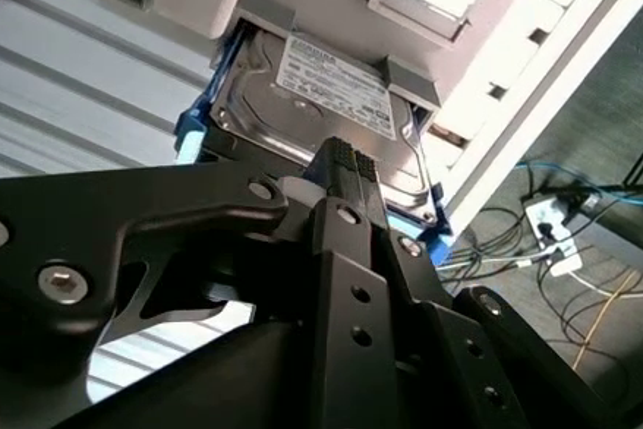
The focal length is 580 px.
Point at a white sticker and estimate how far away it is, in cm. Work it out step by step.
Position in the image: (311, 72)
Edge pixels: (283, 58), (391, 111)
Size in the image = sqrt((391 - 283)^2 + (111 - 58)^2) = 120 px
Actual size ≈ 6.1 cm
Distance from the camera = focal length * actual size / size in the image = 580 * 6.1 / 120 = 29.5 cm
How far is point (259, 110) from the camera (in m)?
0.23
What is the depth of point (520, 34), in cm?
34.1
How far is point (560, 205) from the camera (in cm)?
132.9
